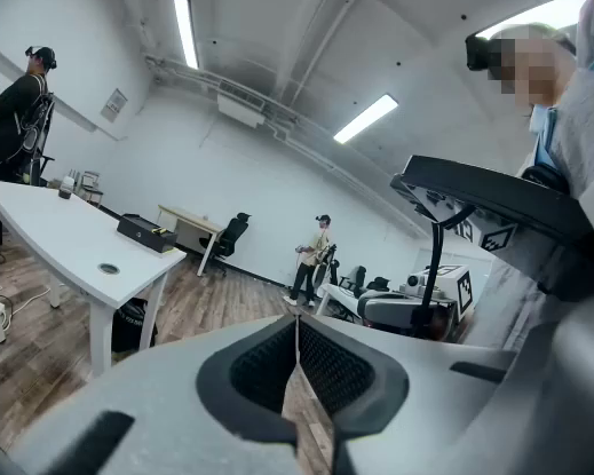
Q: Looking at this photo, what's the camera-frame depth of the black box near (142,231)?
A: approximately 0.57m
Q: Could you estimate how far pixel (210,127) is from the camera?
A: approximately 2.96m
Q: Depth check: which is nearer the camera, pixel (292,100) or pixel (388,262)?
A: pixel (292,100)
